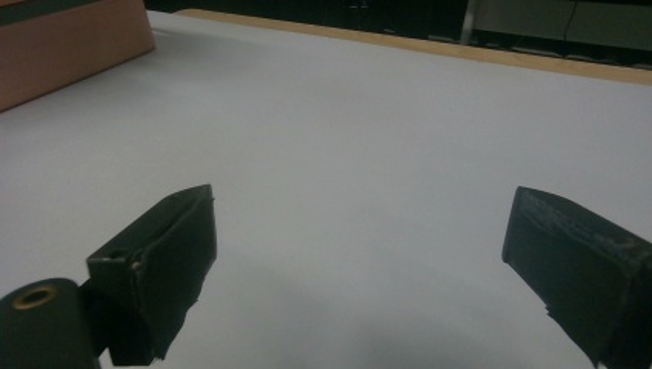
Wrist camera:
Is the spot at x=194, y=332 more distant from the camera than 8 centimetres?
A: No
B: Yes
B
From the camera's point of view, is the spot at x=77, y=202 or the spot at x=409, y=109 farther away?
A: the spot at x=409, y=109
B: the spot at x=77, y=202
A
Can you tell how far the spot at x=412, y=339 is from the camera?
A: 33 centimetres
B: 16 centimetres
B
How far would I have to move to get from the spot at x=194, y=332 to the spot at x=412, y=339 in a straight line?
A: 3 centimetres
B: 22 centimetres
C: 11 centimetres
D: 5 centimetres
C
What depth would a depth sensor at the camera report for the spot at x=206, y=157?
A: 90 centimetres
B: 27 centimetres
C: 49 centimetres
B
